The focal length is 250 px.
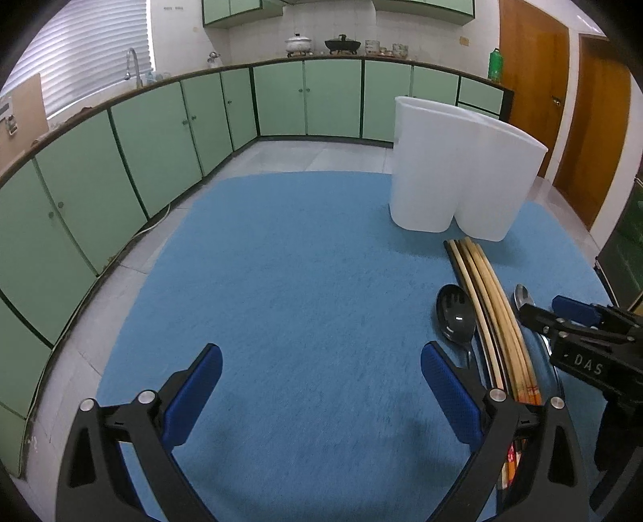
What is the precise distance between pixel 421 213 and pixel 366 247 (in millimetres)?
64

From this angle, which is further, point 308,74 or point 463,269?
point 308,74

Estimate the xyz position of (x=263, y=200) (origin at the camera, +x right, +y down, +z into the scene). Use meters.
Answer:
(-0.069, -0.085, 0.278)

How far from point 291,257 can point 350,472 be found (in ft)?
0.56

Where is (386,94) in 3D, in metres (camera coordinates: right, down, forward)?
(0.494, -1.339, 1.443)

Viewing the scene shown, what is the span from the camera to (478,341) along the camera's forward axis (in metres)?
0.15

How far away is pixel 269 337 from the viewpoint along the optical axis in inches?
6.35

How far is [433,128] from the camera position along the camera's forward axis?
0.489 feet

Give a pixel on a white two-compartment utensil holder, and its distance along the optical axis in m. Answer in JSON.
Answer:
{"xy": [457, 173], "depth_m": 0.177}

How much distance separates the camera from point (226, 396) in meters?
0.13

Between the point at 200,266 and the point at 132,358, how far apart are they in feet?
0.34

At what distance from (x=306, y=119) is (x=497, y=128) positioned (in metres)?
2.03

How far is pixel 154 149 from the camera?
0.96 m

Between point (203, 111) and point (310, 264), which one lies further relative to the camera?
point (203, 111)

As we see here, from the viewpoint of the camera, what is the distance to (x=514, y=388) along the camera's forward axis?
4.49 inches

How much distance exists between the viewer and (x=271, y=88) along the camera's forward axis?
159.8cm

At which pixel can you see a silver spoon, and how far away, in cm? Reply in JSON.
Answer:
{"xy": [522, 297], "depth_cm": 15.9}

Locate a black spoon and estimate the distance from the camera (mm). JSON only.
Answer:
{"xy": [456, 317], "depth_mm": 150}

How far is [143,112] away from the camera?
790 millimetres

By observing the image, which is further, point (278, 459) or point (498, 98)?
point (498, 98)
